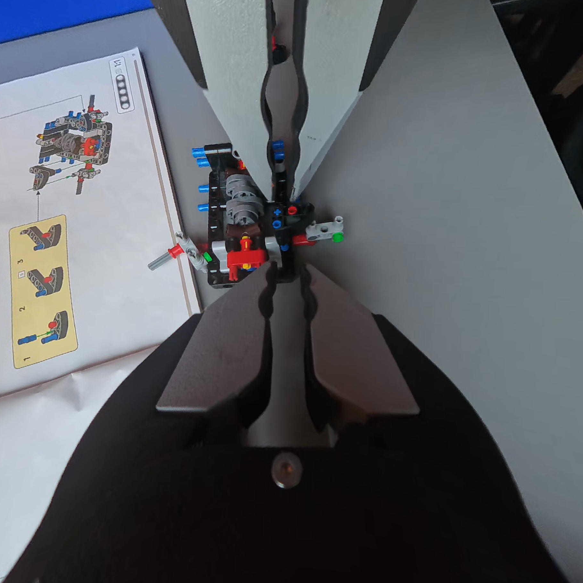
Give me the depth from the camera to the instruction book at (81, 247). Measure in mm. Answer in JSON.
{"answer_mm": 178}

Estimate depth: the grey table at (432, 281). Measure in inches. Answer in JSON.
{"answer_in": 6.6}

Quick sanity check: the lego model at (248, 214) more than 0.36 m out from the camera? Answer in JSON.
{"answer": false}

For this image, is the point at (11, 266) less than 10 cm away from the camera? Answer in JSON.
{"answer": false}

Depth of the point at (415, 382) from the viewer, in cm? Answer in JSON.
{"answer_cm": 7.1}

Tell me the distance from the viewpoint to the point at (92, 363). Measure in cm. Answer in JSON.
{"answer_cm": 15.8}

